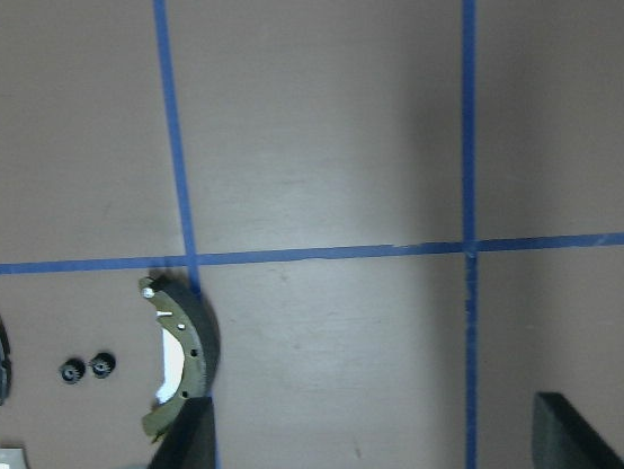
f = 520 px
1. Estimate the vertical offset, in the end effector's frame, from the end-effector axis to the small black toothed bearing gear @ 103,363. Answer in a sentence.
The gripper's vertical error to the small black toothed bearing gear @ 103,363, expressed in its own frame, is 11.1 cm down.
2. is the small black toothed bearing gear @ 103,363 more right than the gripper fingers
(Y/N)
N.
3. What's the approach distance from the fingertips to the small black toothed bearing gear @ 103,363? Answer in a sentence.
Along the tool axis, the small black toothed bearing gear @ 103,363 sits beyond the tool tip by 30.5 cm.
